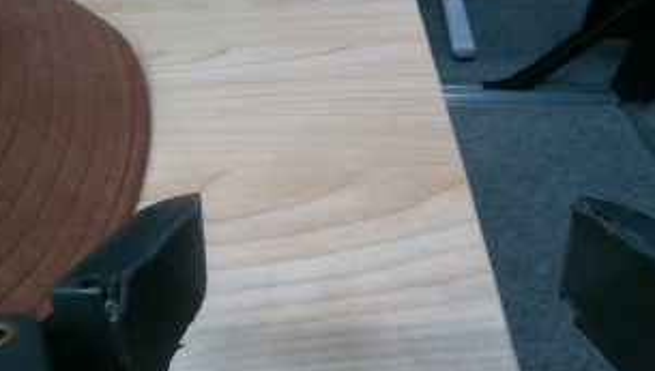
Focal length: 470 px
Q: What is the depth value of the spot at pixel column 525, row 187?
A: 102.6 centimetres.
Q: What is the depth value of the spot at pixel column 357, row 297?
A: 13.8 centimetres.
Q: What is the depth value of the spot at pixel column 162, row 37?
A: 26.5 centimetres.
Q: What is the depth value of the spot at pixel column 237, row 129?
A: 20.0 centimetres.
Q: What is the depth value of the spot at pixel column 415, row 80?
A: 22.2 centimetres.
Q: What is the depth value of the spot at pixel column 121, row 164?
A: 18.1 centimetres.
